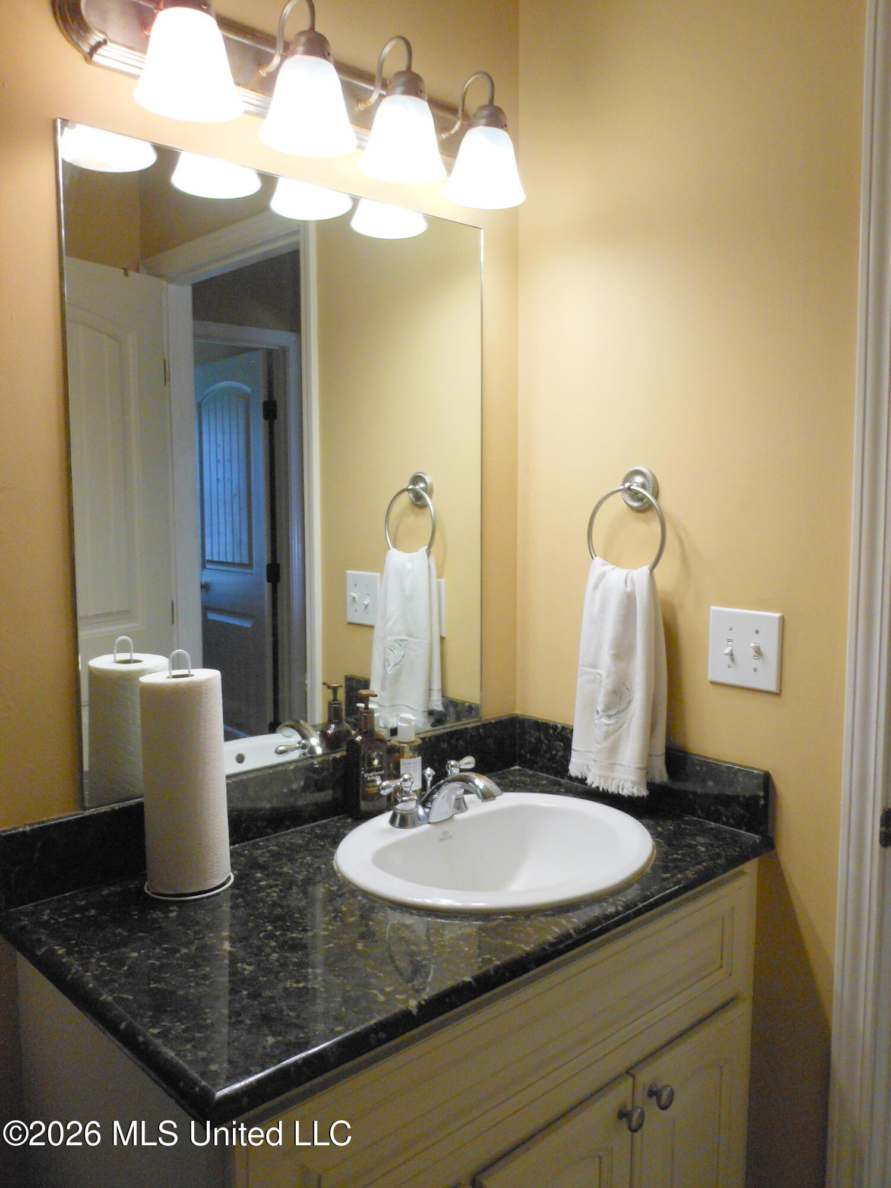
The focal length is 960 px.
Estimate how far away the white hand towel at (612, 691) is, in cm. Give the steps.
Opposite edges: (639, 568), (620, 795)
Physical size ~ 38.7 cm
Size in pixels = sqrt((639 - 620)**2 + (795 - 568)**2) = 228 px
Depth = focal length * physical size / size in pixels = 960 * 38.7 / 228 = 162.9 cm
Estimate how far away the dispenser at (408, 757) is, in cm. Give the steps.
Opposite edges: (412, 714), (412, 789)
Physical size ~ 12.9 cm
Size in pixels = 789 - 714 = 75 px
Depth = focal length * physical size / size in pixels = 960 * 12.9 / 75 = 165.1 cm
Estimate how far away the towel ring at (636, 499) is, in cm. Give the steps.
Opposite edges: (650, 470), (650, 570)
Physical size ~ 16.9 cm
Size in pixels = 570 - 470 = 100 px
Depth = focal length * physical size / size in pixels = 960 * 16.9 / 100 = 162.2 cm
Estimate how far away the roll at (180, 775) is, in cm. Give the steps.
Opposite edges: (182, 651), (189, 898)
Physical size ~ 33.3 cm
Size in pixels = sqrt((189 - 182)**2 + (898 - 651)**2) = 247 px
Depth = focal length * physical size / size in pixels = 960 * 33.3 / 247 = 129.4 cm
